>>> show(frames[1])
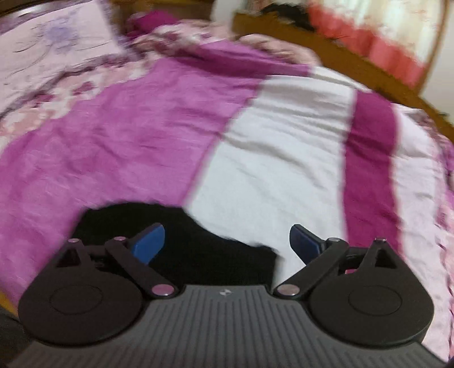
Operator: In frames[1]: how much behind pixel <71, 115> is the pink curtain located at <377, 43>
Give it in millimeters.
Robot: 1116 millimeters
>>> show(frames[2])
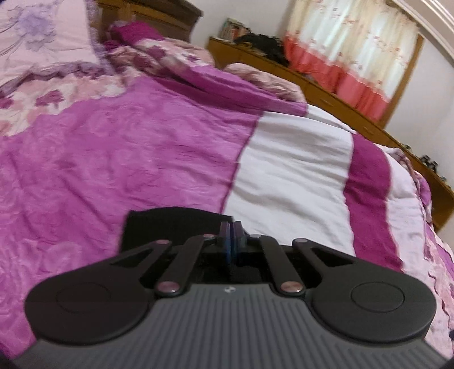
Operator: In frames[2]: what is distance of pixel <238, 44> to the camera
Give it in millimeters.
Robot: 2117 millimeters
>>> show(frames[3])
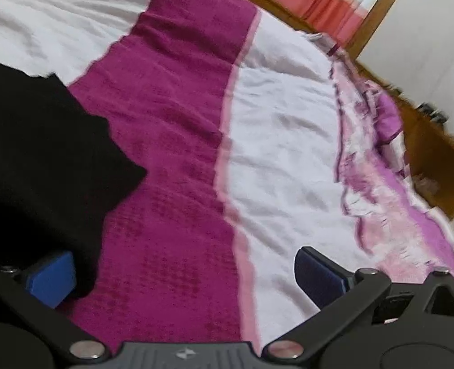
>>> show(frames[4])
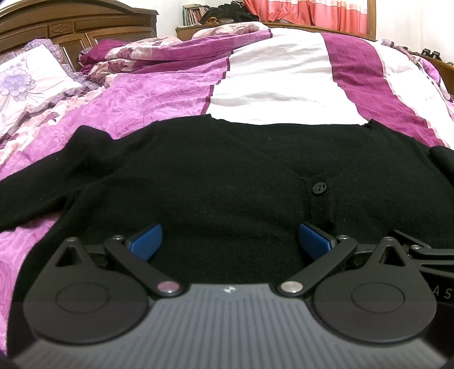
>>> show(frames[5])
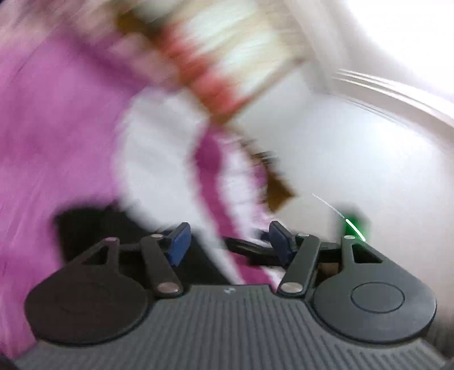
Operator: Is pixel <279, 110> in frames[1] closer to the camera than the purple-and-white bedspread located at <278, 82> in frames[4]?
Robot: no
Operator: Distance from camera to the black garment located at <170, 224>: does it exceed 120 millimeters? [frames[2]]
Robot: yes
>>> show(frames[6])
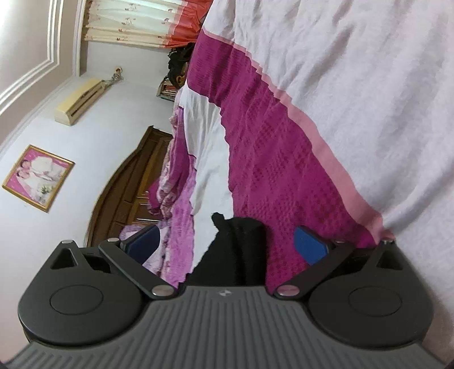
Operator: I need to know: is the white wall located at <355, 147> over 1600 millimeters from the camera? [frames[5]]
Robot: yes
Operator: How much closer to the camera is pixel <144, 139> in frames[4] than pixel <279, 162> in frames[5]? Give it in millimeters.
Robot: 2828 millimeters
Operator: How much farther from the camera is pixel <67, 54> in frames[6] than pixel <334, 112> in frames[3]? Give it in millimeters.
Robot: 1413 millimeters
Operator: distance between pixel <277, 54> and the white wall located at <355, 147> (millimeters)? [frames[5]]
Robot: 1768 millimeters
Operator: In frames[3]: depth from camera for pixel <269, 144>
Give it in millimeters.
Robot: 443 millimeters
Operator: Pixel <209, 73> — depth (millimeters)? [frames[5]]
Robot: 2560 millimeters
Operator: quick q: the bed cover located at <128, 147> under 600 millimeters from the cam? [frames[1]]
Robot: yes
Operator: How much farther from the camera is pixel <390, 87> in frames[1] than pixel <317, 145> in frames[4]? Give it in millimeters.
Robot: 1358 millimeters
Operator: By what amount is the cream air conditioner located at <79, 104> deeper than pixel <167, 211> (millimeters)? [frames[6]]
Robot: 651 millimeters
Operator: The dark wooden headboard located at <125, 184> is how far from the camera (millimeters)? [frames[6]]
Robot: 1737 millimeters
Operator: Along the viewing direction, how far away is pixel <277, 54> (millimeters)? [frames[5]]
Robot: 2759 millimeters
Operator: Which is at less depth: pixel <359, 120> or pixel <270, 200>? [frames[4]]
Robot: pixel <270, 200>
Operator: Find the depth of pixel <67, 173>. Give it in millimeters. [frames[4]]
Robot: 198 millimeters
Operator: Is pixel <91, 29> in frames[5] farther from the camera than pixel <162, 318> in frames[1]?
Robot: yes
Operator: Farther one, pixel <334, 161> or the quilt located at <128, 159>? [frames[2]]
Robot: pixel <334, 161>
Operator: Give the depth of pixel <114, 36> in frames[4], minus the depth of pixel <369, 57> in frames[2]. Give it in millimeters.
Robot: -825 millimeters
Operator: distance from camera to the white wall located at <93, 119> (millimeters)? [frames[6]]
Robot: 2066 millimeters
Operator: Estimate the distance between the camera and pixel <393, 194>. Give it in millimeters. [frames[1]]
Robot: 464 millimeters
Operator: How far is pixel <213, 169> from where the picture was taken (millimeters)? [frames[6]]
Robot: 528 millimeters
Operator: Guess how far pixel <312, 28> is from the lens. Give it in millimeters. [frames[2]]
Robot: 1965 millimeters
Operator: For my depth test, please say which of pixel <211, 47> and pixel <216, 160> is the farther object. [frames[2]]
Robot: pixel <211, 47>
